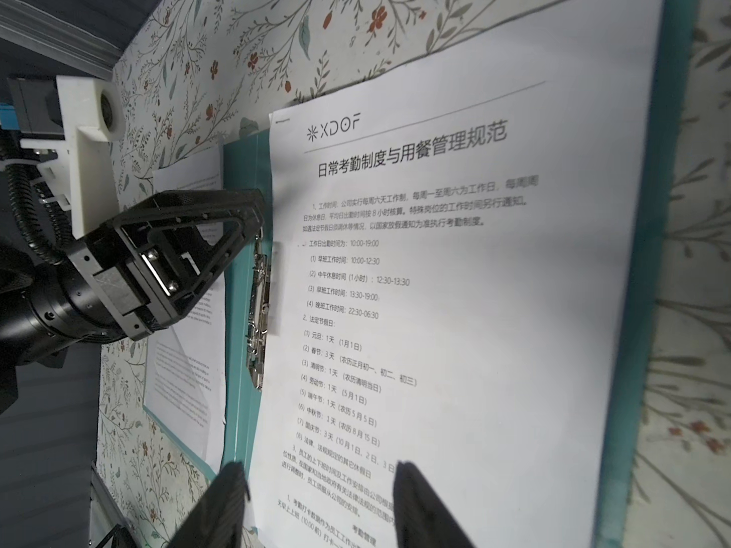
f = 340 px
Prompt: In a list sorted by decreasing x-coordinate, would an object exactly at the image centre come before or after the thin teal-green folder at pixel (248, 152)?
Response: Before.

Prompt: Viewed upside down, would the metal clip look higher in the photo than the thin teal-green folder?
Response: Yes.

